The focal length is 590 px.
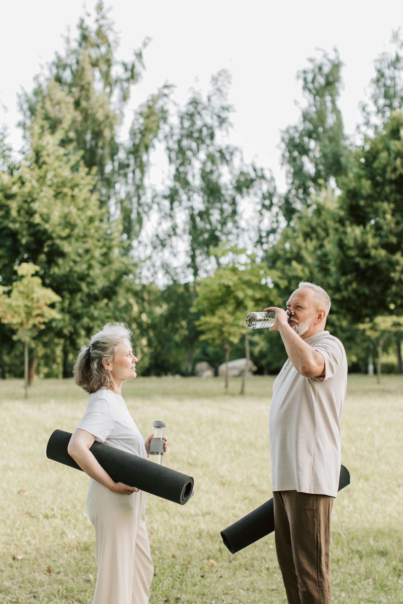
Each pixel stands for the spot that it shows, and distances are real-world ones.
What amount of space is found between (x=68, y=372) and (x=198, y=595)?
3495 centimetres

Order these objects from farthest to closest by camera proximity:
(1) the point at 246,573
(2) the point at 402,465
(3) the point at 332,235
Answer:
(3) the point at 332,235 → (2) the point at 402,465 → (1) the point at 246,573

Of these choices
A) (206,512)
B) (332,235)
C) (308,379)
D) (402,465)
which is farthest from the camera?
(332,235)

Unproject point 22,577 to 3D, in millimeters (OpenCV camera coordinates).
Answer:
(-1717, 2638, 5514)

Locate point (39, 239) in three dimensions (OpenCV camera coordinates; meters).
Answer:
(-6.26, -2.39, 23.16)

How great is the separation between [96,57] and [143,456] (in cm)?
2930

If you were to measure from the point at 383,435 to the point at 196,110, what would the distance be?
27.0 meters

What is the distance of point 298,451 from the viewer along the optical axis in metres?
3.38

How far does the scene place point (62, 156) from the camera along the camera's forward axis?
26.0 m

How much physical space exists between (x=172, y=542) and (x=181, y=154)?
30.1 metres

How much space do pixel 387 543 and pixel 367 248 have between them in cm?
1568

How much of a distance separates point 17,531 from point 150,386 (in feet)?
59.1

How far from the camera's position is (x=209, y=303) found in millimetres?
20658

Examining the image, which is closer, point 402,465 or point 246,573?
point 246,573

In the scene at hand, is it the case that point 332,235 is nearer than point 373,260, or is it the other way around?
point 373,260

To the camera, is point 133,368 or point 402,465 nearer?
point 133,368

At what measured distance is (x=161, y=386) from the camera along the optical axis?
991 inches

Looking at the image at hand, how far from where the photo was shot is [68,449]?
3.19 metres

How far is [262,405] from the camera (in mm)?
16770

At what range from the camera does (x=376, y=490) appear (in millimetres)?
8645

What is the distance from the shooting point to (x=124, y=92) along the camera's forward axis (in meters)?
30.8

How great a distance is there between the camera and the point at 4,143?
27496mm

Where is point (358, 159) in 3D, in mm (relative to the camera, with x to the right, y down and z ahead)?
(5975, -5392, 23017)
